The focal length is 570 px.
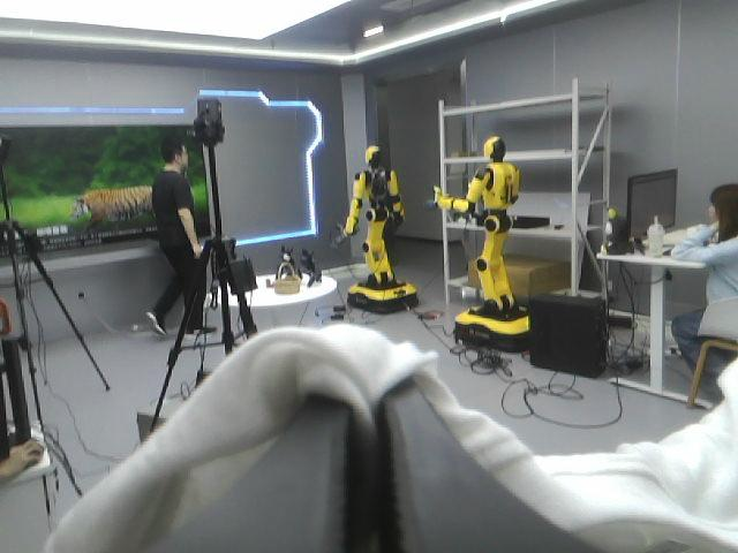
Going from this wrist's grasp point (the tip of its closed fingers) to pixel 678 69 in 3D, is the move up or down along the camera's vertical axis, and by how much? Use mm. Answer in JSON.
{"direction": "up", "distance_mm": 1265}

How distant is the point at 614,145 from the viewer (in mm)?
4392

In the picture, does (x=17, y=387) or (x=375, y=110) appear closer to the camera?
(x=17, y=387)

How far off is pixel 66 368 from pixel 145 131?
6.636ft

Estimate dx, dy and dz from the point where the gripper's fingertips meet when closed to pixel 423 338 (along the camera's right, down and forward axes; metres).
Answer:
(0.467, 0.695, 4.456)

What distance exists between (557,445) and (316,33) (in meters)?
4.509

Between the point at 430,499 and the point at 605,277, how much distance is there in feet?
14.722

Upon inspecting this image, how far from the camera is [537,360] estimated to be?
12.882 feet

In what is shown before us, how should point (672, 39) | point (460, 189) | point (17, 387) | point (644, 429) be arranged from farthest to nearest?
point (460, 189)
point (672, 39)
point (644, 429)
point (17, 387)

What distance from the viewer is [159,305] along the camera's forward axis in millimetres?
4878

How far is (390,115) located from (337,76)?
0.713 metres

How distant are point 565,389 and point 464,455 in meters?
3.782

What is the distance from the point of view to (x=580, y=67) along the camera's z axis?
453.2cm

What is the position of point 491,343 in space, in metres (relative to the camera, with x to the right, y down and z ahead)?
(0.944, 0.720, 4.269)

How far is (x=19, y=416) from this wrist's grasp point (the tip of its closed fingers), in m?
2.188

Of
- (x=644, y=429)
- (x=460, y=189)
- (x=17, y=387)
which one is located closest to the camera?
(x=17, y=387)

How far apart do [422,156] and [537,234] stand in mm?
1798

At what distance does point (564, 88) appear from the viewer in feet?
15.282

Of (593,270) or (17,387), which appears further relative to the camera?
(593,270)

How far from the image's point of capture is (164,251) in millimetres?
4735

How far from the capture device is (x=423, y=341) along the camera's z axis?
14.735 feet

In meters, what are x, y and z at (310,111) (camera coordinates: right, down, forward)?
(-0.574, -1.441, 5.997)

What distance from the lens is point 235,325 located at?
7.477 ft

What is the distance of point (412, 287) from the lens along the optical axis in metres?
5.468

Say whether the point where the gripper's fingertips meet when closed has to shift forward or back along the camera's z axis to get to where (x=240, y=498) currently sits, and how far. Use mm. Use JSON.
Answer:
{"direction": "back", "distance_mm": 51}

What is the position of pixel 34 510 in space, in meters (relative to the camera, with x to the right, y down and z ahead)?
(-1.057, 0.842, 1.837)
